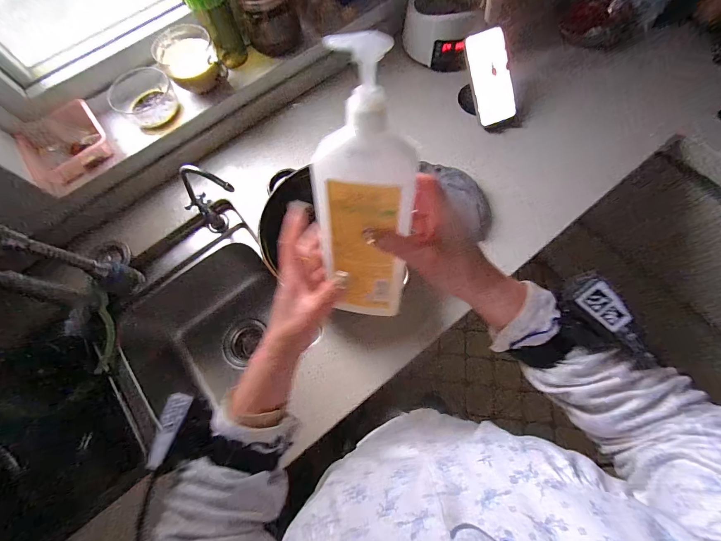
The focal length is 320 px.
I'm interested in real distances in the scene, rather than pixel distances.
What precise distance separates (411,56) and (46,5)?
0.722 m

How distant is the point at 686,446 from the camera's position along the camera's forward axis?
23.3 cm

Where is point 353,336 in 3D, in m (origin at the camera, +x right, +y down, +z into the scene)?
(-0.012, 0.108, 0.529)

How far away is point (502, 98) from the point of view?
25.34 inches

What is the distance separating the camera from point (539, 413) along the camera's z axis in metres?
0.446

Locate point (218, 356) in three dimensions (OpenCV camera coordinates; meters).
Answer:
(-0.327, 0.198, 0.747)

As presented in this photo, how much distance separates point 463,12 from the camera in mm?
623

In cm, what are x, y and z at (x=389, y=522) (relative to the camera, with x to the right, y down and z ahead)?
(1.8, 16.2, 20.9)

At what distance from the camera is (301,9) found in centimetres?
64.8

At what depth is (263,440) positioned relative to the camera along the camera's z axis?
1.014 ft

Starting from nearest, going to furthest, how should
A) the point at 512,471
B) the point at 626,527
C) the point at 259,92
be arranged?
the point at 626,527 → the point at 512,471 → the point at 259,92

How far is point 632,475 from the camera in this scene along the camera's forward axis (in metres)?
0.267

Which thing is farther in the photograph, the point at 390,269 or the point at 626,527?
the point at 390,269

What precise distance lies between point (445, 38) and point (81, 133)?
736 mm

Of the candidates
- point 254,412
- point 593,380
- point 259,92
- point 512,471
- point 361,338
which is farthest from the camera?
point 259,92

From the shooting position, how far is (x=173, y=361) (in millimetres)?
679

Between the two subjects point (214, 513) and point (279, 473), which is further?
point (279, 473)

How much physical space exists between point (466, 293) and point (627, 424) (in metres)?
0.166

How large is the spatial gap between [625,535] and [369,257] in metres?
0.247

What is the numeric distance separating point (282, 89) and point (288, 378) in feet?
2.217

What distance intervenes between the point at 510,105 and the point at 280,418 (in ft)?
2.263

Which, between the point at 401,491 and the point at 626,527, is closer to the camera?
the point at 626,527

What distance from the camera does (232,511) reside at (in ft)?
0.928
